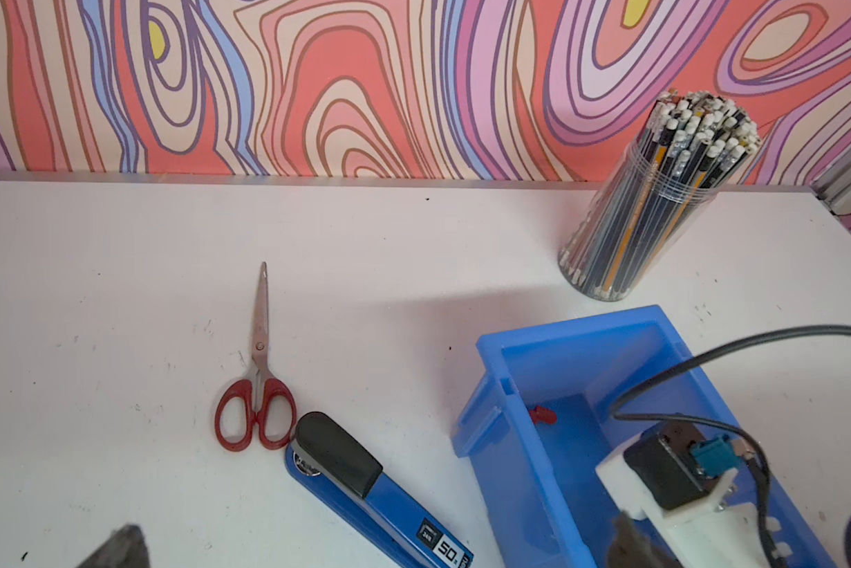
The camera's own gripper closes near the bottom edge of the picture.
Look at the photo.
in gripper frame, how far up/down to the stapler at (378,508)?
The gripper should go 17.1 centimeters down.
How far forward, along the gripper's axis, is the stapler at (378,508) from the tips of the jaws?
15.0 centimeters in the pointing direction.
